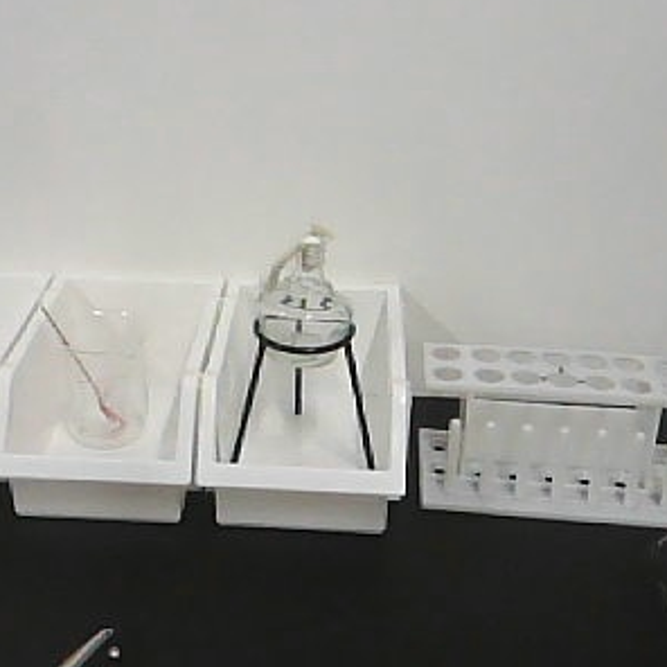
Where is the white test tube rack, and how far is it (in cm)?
(539, 431), 90.0 cm
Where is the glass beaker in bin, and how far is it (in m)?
(107, 350), 1.015 m
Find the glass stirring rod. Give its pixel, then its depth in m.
(109, 411), 0.966 m
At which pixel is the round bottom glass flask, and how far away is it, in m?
(305, 321), 0.904 m
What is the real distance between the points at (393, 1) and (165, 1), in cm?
18.5
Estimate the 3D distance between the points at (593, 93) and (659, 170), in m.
0.091
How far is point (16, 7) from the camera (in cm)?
91.7
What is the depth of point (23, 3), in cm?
91.6
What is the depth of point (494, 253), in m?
0.961
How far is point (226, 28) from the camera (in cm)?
90.8
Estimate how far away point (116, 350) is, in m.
1.014
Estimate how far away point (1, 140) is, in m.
0.959
